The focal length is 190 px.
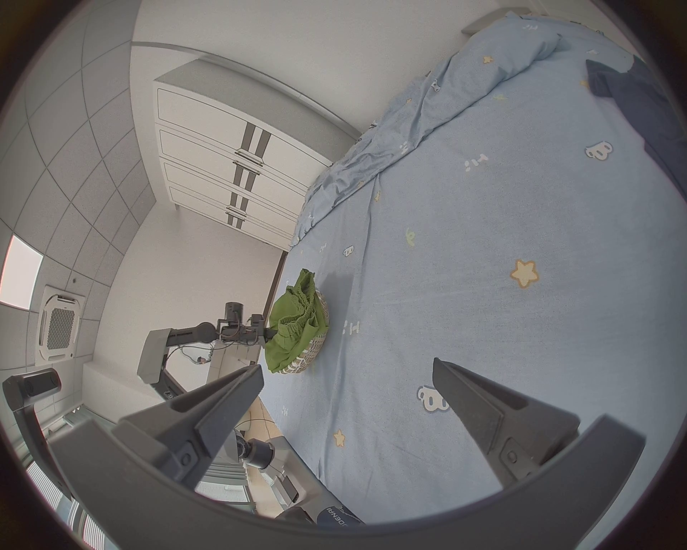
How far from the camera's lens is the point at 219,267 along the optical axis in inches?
119.25

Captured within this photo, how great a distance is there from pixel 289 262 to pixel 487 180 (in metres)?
1.139

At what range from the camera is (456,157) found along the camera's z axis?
32.0cm

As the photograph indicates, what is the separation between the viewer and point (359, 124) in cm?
129.2

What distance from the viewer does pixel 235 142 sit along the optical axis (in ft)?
3.479

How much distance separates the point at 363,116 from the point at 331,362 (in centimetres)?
172.1

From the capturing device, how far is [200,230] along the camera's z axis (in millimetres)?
2937

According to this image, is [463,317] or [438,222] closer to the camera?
[463,317]

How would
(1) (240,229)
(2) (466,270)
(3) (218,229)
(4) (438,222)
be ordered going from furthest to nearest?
(3) (218,229) > (1) (240,229) > (4) (438,222) > (2) (466,270)

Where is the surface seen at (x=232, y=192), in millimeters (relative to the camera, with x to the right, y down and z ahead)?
(-1083, -816, 1556)

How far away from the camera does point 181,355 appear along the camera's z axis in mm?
2281

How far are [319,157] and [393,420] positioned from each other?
4.626 feet

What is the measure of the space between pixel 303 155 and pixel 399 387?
4.582 feet

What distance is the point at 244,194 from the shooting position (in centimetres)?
158.7

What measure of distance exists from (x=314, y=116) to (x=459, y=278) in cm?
163.9

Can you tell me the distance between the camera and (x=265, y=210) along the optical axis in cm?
176.7

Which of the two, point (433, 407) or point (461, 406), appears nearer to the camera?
point (461, 406)

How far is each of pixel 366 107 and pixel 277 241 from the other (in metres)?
1.799

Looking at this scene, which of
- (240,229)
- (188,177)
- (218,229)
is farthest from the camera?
(218,229)

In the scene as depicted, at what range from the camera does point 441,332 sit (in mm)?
243

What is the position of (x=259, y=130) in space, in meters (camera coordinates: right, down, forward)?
(-0.550, -0.965, 0.972)

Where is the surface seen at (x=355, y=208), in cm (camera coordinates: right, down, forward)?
(4.7, -23.8, 63.9)

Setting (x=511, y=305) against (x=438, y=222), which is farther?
(x=438, y=222)
